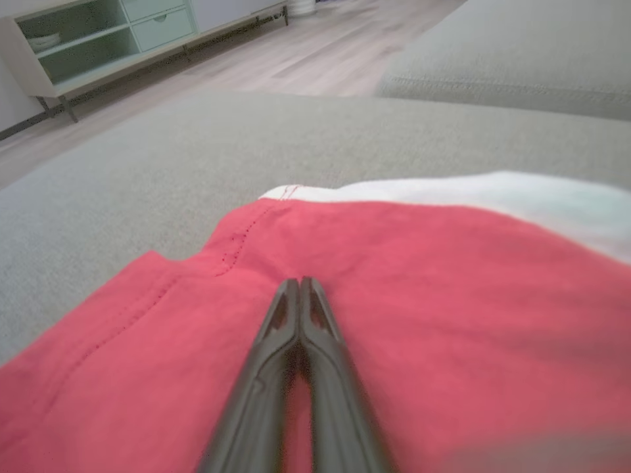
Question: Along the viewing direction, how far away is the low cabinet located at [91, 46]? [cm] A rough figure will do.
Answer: about 172 centimeters

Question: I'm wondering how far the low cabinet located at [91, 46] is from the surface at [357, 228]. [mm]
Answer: about 2273 millimeters

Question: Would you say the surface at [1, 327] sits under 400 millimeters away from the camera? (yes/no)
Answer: yes

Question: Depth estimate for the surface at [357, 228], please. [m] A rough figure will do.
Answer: about 0.10 meters

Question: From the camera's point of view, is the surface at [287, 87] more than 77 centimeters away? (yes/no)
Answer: yes

